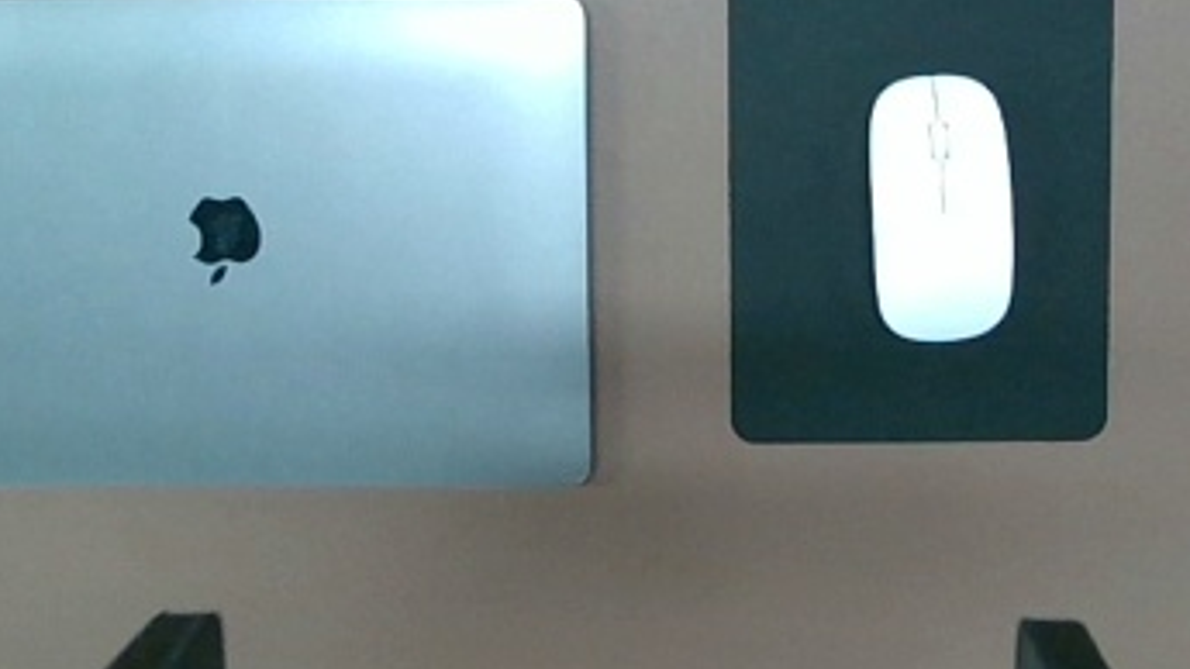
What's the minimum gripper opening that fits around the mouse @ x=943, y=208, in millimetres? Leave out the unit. 59
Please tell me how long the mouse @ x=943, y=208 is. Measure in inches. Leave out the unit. 4.4
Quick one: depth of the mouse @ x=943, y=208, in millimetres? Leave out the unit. 570
